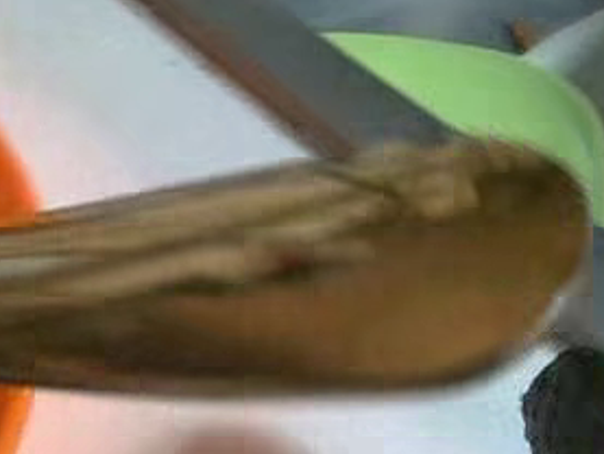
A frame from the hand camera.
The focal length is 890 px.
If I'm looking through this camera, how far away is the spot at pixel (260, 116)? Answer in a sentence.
The spot at pixel (260, 116) lies at roughly 18.3 centimeters from the camera.

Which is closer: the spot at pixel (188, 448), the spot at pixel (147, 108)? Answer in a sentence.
Of the spot at pixel (188, 448) and the spot at pixel (147, 108), the one in front from the camera's view is the spot at pixel (188, 448).

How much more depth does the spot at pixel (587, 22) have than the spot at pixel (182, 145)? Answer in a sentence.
The spot at pixel (587, 22) is more remote from the camera than the spot at pixel (182, 145) by 27.2 centimeters.

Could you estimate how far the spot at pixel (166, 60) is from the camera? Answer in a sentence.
The image puts the spot at pixel (166, 60) at a depth of 18.9 centimeters.

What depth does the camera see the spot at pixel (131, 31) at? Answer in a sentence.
The spot at pixel (131, 31) sits 19.3 centimeters from the camera.

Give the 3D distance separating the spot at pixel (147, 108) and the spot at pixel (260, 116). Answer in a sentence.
The straight-line distance between the spot at pixel (147, 108) and the spot at pixel (260, 116) is 2.3 centimeters.

